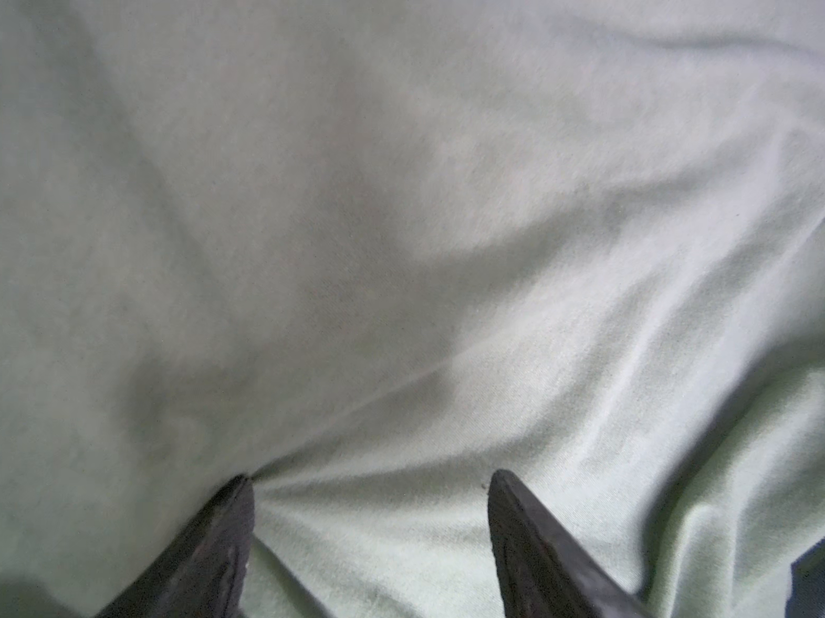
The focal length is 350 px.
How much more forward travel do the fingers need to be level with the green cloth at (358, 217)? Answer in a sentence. The axial distance from the jaws to the green cloth at (358, 217) is 1.4 inches.
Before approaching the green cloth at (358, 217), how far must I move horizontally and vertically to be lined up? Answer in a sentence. The planar move that aligns the end effector with the green cloth at (358, 217) is 0.1 inches to the left and 2.5 inches up.
